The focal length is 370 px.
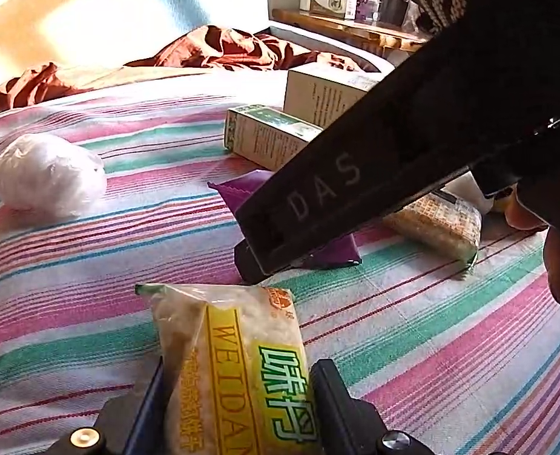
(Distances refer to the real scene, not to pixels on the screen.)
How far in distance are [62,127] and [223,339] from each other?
0.891ft

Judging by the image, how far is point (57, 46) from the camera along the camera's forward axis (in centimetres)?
69.0

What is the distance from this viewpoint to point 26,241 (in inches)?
6.32

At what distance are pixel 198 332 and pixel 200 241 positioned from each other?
79 mm

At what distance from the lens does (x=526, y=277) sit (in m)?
0.192

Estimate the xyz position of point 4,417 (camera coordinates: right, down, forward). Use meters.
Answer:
(-0.094, 0.063, 0.089)

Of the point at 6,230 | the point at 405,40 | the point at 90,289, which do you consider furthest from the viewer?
the point at 405,40

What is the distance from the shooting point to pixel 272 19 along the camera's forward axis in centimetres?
122.1

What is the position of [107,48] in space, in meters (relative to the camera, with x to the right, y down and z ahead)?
(-0.400, -0.451, 0.760)

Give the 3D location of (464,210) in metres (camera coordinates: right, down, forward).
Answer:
(0.111, -0.012, 0.205)

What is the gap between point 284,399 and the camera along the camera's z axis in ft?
0.310

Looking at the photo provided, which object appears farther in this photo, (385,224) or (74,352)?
(385,224)

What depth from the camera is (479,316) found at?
161 millimetres

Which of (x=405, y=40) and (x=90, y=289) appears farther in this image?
(x=405, y=40)

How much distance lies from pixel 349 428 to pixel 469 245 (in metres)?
0.143

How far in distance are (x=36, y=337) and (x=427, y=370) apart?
156mm

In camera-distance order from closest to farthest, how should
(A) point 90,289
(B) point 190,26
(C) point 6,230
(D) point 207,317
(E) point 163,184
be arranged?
(D) point 207,317
(A) point 90,289
(C) point 6,230
(E) point 163,184
(B) point 190,26

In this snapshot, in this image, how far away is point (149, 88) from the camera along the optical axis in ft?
1.216

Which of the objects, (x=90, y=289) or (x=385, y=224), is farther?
(x=385, y=224)

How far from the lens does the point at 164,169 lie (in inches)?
9.11

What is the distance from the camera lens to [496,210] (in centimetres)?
23.9

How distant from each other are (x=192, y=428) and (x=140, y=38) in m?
0.937

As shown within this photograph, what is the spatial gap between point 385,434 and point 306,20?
1.234 meters
